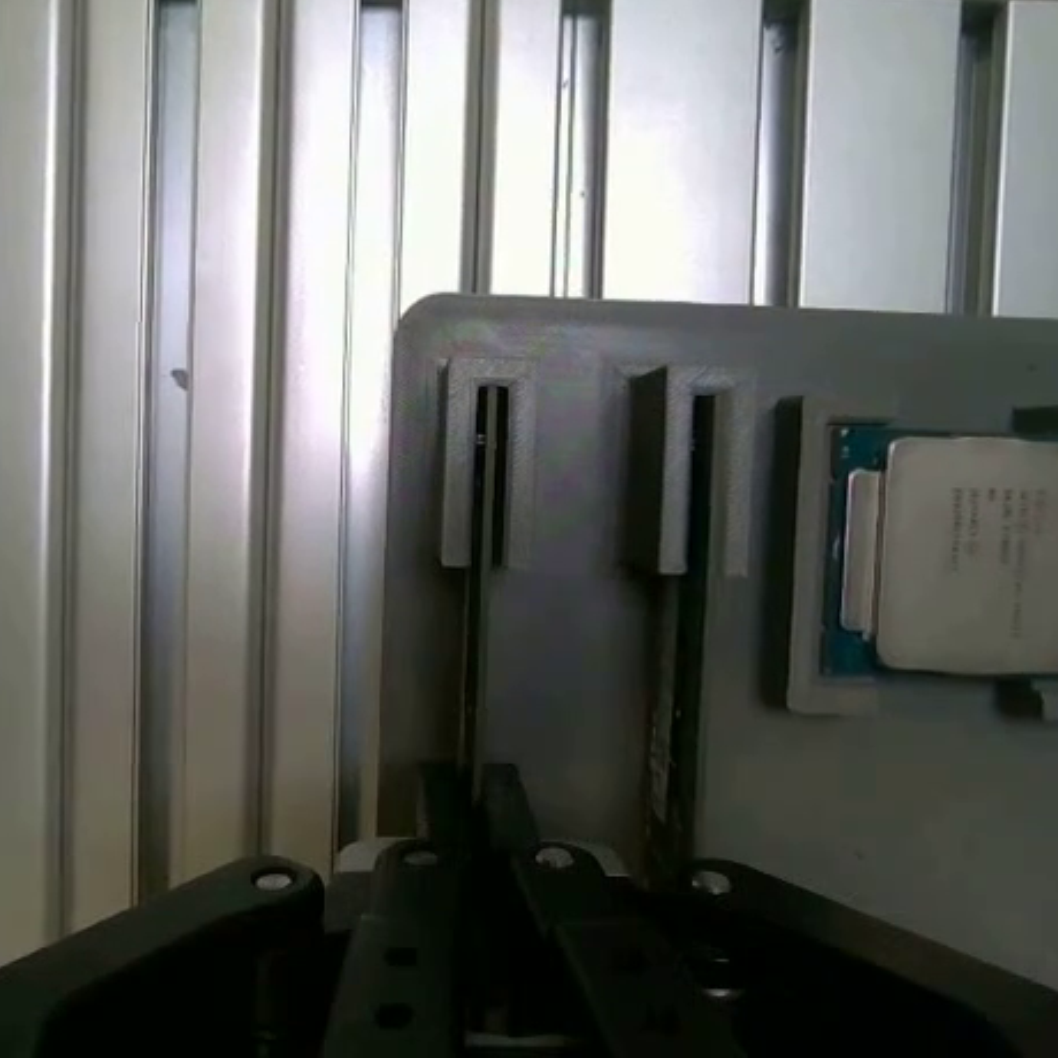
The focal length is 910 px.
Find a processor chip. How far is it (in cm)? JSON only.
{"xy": [974, 541], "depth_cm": 15.9}
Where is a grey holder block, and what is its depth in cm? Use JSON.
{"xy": [468, 373], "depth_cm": 15.3}
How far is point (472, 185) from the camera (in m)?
0.177
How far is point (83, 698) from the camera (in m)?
0.180
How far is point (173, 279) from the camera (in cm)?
17.8
